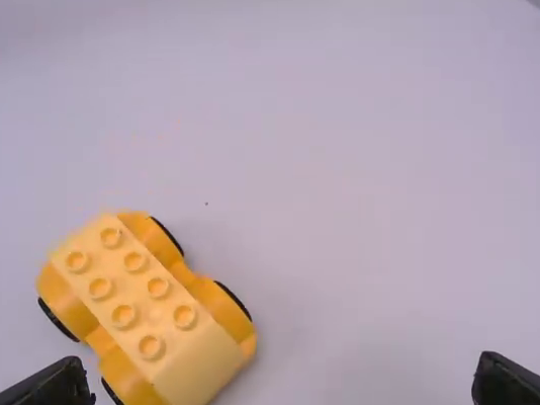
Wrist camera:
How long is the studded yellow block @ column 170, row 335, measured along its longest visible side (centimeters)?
Probably 8.7 cm.
